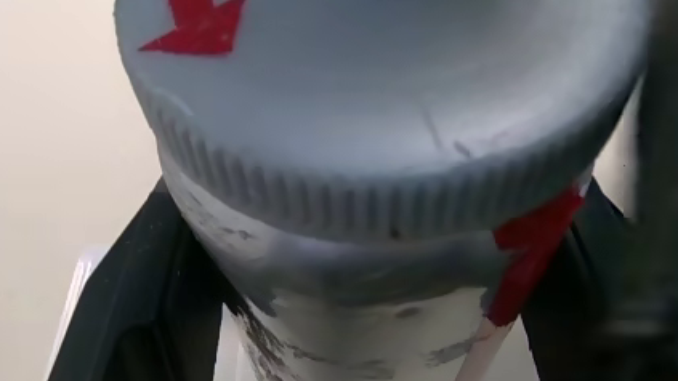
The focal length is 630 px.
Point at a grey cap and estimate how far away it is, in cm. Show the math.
Position in the image: (382, 32)
Opposite edges: (119, 36), (645, 36)
Size in pixels = 645 − 119 = 526 px
Physical size ≈ 5.4 cm
Distance from the camera = focal length × physical size / size in pixels = 630 × 5.4 / 526 = 6.5 cm
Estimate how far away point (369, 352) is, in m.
0.088
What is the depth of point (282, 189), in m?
0.059
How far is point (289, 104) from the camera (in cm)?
6.0
